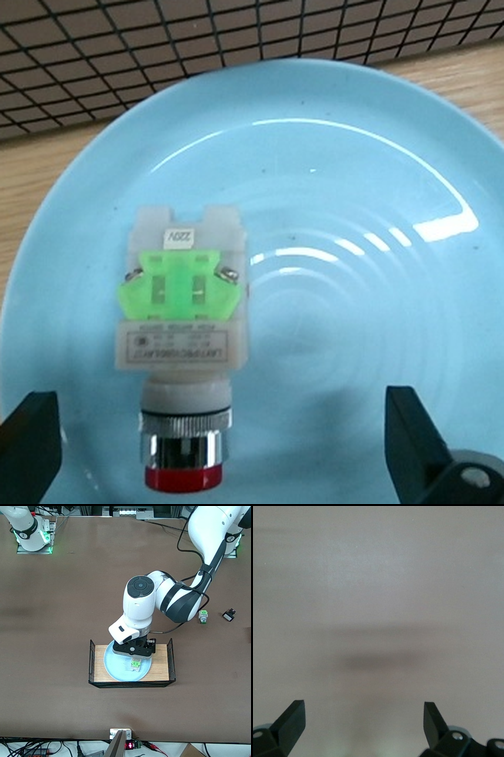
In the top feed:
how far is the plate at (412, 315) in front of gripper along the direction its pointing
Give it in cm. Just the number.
2.7
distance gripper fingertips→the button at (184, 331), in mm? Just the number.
26
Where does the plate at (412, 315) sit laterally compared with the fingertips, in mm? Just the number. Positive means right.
62
